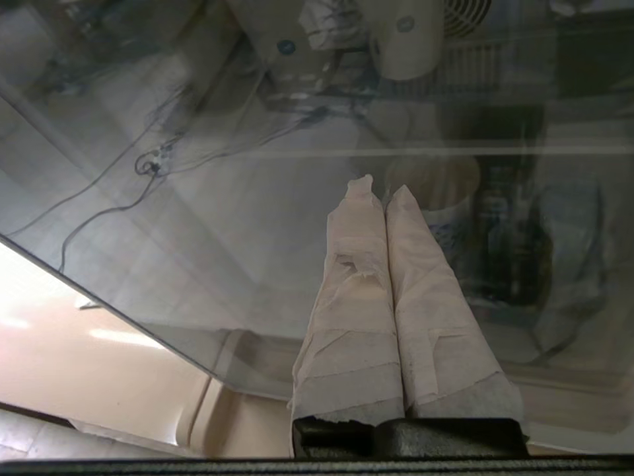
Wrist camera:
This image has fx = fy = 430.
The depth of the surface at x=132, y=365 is 50 centimeters.
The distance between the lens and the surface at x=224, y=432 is 42 centimeters.
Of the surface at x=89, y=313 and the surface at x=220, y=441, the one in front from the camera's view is the surface at x=220, y=441.
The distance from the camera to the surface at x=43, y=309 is 60 centimeters.
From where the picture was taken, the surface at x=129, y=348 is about 52 centimeters away.
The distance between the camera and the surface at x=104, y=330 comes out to 55 centimeters.
